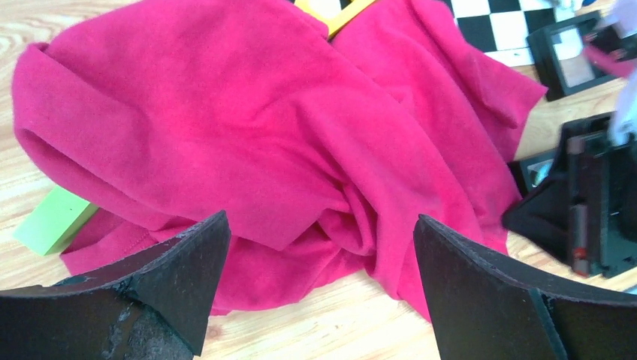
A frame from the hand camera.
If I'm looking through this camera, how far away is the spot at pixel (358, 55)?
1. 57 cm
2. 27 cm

2. 27 cm

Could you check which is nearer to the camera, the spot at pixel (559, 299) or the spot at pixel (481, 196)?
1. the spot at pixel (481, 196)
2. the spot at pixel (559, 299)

2. the spot at pixel (559, 299)

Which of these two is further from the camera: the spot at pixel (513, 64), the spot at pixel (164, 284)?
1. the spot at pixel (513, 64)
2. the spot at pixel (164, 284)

1. the spot at pixel (513, 64)

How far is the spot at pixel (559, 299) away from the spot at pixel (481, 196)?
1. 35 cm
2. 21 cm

2. 21 cm

